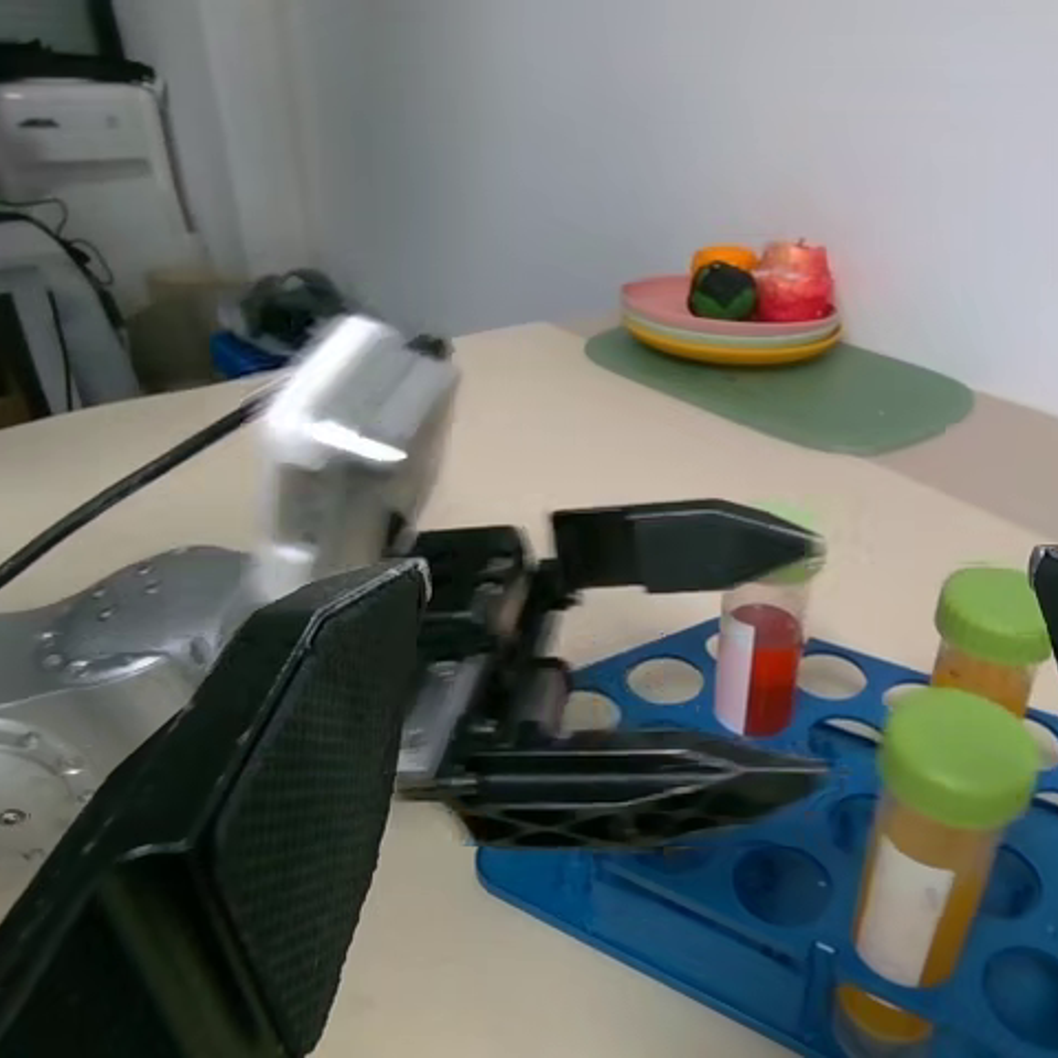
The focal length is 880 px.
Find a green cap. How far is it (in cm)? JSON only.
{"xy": [959, 759], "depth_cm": 18.3}
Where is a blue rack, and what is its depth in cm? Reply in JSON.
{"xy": [739, 915], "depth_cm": 23.2}
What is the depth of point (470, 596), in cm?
22.2
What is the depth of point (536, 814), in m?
0.180
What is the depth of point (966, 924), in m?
0.209
